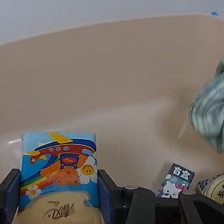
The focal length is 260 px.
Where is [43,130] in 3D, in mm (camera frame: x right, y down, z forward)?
(-76, 21, 286)

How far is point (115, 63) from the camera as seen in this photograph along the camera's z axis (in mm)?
266

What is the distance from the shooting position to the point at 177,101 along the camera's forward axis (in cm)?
32.4

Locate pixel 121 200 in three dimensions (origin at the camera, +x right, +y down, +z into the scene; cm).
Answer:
(0.5, 3.7, 10.8)

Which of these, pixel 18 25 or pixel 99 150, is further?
pixel 18 25

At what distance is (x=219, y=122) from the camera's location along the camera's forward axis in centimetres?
17.4

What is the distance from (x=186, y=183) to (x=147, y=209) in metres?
0.147

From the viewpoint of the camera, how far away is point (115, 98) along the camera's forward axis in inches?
11.62

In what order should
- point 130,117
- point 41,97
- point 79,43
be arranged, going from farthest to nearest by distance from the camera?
1. point 130,117
2. point 41,97
3. point 79,43

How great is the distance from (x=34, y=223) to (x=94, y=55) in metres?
0.172

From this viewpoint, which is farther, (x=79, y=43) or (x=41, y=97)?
(x=41, y=97)

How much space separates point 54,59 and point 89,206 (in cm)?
15.1

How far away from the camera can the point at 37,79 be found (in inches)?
9.63

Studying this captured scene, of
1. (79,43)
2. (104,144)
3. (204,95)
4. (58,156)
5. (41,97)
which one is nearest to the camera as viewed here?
(58,156)

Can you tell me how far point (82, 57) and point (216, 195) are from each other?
0.566ft

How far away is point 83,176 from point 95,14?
286 millimetres

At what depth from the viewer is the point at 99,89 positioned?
280 mm

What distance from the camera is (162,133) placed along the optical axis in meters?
0.297

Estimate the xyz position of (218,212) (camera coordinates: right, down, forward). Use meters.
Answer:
(0.040, 0.035, 0.085)

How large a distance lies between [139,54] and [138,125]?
81mm

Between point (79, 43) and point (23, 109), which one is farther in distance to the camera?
point (23, 109)

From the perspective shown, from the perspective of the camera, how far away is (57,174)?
13.9cm

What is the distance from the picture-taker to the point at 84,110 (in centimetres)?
29.1
